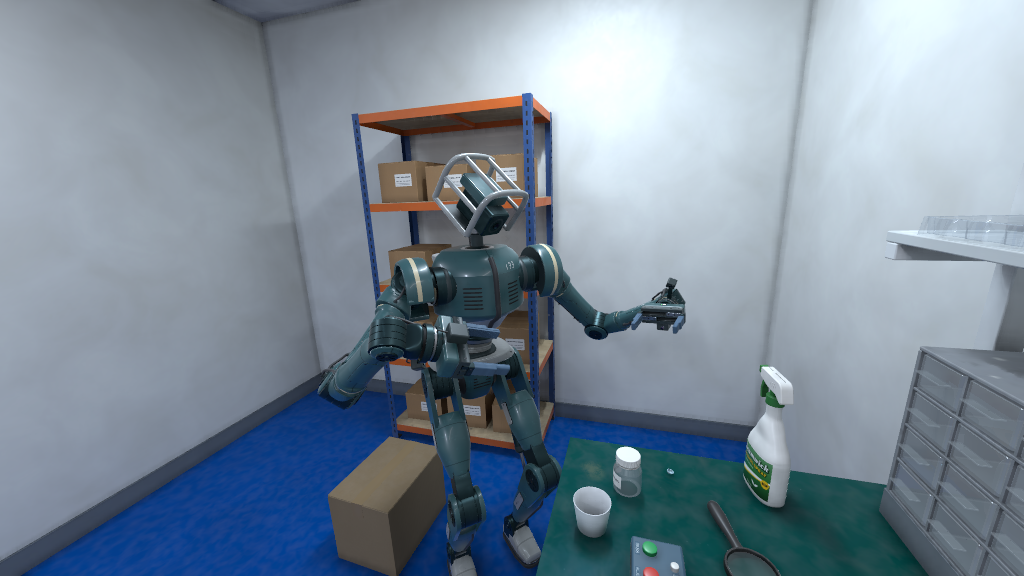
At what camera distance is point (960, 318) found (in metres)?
0.839

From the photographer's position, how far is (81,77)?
1.622 m

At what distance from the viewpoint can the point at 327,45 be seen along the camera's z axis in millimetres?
2292

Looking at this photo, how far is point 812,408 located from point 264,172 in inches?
124.99

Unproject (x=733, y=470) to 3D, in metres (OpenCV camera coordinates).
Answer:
(0.514, 0.423, 0.879)

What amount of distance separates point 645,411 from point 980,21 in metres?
1.959

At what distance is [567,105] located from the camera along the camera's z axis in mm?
1980

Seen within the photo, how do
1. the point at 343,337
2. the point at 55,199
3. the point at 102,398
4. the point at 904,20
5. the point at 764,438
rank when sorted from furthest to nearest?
the point at 343,337
the point at 102,398
the point at 55,199
the point at 904,20
the point at 764,438

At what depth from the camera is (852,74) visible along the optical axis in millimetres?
1292

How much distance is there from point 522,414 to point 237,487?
5.439 feet

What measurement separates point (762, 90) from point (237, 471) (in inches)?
127.61

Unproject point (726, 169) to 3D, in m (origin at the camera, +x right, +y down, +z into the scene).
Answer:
(1.041, -0.575, 1.840)

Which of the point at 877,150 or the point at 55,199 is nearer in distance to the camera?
the point at 877,150

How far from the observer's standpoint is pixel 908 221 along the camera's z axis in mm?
1006

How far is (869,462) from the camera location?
112.9 centimetres

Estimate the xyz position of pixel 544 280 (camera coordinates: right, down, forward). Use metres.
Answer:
(0.101, -0.023, 1.179)

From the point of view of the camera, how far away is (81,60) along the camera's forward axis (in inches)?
63.78

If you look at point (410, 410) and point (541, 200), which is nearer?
point (541, 200)

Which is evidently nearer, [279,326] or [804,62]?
[804,62]

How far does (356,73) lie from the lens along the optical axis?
7.481ft

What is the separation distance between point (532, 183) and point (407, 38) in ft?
4.132

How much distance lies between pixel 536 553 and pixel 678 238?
1584mm

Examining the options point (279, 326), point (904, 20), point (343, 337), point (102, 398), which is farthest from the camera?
point (343, 337)
